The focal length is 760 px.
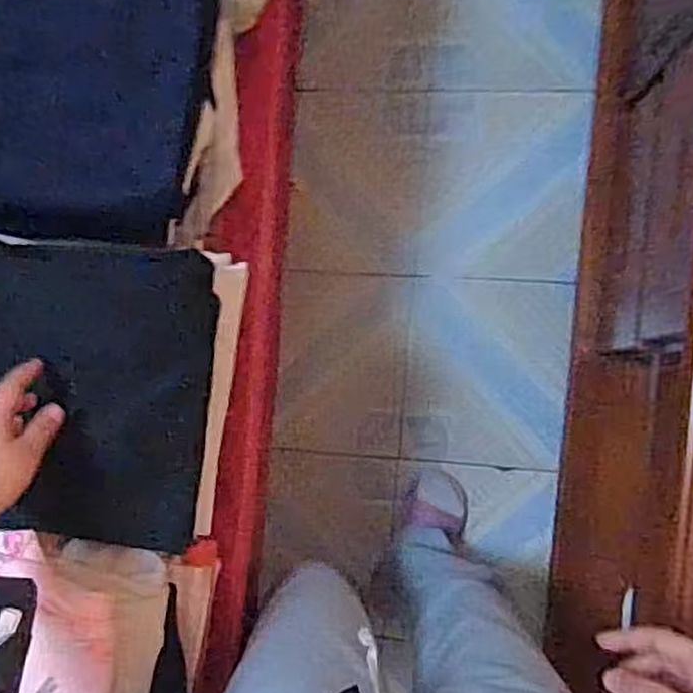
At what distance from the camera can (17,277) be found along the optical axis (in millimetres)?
601

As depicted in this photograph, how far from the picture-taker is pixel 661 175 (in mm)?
992

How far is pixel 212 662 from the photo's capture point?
746mm

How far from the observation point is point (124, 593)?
0.559 meters

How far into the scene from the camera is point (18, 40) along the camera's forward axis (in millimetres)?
591

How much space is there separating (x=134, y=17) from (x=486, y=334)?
0.827 meters

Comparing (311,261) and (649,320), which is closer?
(649,320)

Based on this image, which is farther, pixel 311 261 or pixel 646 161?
pixel 311 261

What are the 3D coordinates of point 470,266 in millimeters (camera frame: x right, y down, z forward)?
(185, -124, 1307)

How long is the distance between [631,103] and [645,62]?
0.159ft

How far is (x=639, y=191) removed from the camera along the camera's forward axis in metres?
1.038

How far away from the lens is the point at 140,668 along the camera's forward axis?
0.577m

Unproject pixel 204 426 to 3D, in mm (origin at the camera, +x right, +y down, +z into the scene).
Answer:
(-124, 70, 625)

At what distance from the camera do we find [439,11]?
53.44 inches

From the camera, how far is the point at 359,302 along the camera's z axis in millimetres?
1323

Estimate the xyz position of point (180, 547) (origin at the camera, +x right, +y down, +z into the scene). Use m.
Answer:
(-0.144, 0.172, 0.617)

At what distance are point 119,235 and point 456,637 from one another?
0.499 m

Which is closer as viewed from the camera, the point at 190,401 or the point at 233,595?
the point at 190,401

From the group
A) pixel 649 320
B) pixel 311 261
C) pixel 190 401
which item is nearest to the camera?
pixel 190 401

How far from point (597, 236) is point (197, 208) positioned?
626 mm

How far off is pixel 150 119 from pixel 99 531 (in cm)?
34.7

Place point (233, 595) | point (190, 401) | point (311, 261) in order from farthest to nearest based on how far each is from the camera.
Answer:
point (311, 261) → point (233, 595) → point (190, 401)

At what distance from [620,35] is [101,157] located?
2.694ft
